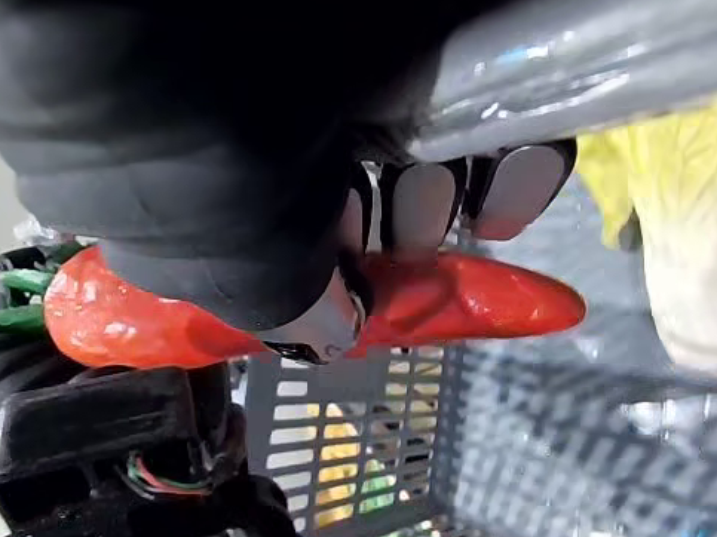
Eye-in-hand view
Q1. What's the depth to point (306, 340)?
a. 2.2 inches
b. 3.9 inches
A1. b

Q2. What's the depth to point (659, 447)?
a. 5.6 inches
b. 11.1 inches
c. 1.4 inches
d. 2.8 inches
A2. b

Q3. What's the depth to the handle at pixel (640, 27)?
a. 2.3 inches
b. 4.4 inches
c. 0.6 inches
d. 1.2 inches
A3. a

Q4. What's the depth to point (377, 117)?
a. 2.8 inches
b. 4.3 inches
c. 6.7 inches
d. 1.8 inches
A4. a

